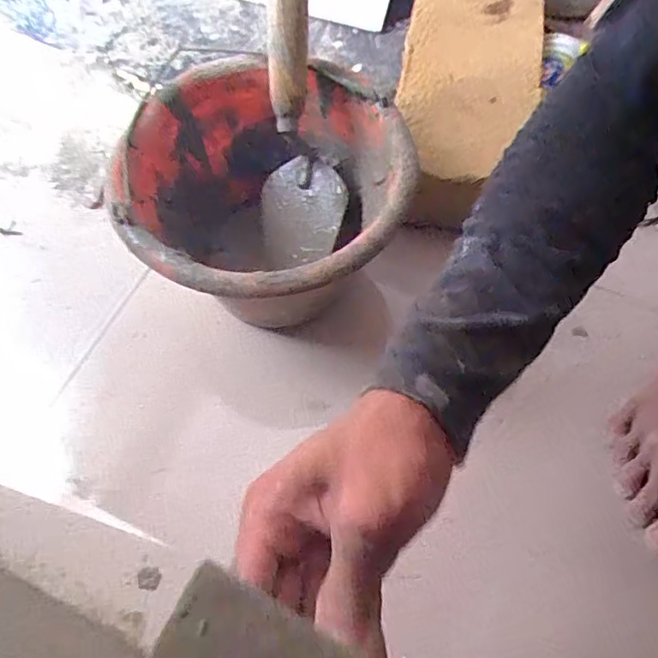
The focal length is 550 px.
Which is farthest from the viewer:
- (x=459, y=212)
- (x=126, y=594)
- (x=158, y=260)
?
(x=459, y=212)

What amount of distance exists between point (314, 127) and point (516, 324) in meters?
0.300

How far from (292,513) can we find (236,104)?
388 mm

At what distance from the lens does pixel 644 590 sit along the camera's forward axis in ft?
1.926

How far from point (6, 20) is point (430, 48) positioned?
0.605 meters

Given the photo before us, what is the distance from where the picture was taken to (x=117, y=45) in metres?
0.725

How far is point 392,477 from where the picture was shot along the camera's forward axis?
9.09 inches

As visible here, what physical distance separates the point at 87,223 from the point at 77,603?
385 millimetres

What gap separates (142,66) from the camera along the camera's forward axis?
70.8 cm

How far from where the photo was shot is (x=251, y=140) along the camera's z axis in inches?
20.81

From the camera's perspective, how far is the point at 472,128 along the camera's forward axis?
1.811 feet

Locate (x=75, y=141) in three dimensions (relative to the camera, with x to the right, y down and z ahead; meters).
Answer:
(-0.296, -0.219, 0.642)

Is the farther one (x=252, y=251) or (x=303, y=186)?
(x=252, y=251)

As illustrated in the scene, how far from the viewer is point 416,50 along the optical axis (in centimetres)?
59.9

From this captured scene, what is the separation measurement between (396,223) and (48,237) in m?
0.412

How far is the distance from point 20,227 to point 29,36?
33.3cm

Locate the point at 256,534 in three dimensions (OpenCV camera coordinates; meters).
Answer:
(-0.032, 0.091, 0.244)

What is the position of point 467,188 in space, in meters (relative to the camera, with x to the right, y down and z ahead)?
(0.135, -0.138, 0.537)

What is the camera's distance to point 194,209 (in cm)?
54.7

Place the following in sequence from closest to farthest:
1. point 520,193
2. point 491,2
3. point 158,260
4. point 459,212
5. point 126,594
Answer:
point 520,193 < point 158,260 < point 126,594 < point 459,212 < point 491,2

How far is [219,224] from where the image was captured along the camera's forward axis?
57.2 centimetres

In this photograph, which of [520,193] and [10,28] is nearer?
[520,193]

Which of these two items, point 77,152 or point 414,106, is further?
point 77,152
